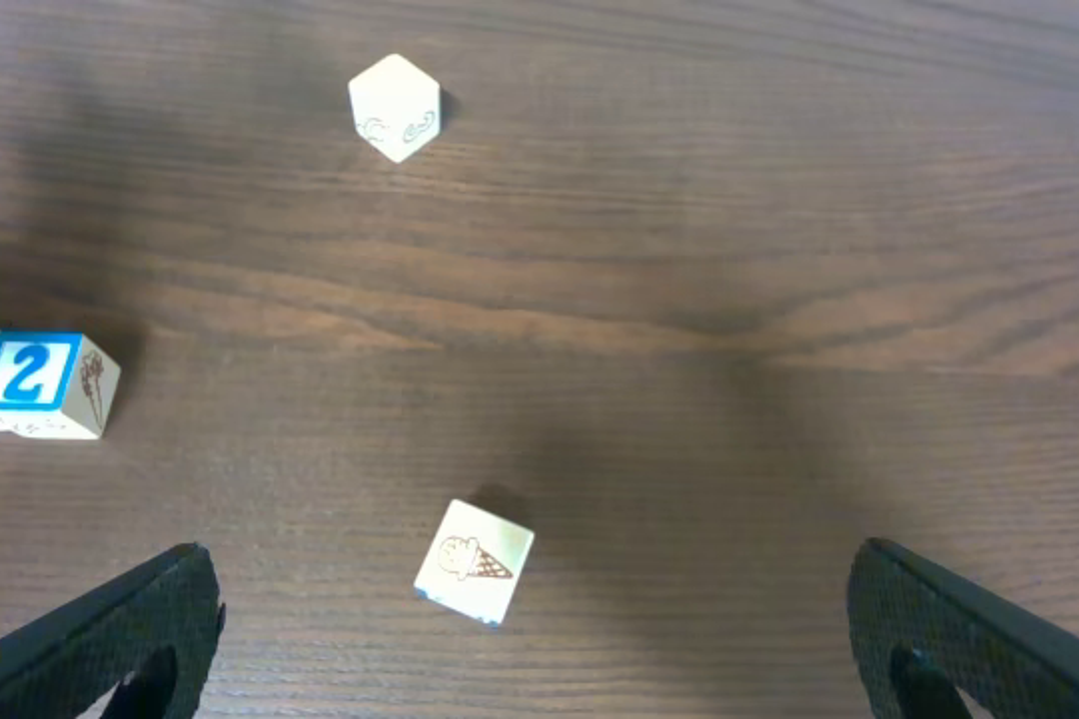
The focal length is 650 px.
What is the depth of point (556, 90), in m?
0.34
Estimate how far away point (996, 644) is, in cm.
6.4
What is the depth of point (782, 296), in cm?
29.9
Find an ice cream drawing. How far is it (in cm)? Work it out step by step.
Location: (464, 560)
Endpoints: (438, 559), (496, 559)
Apparent size = 496 − 438 = 58 px
Real size ≈ 1.8 cm
Distance = focal length × real size ÷ apparent size = 650 × 1.8 ÷ 58 = 20.2 cm
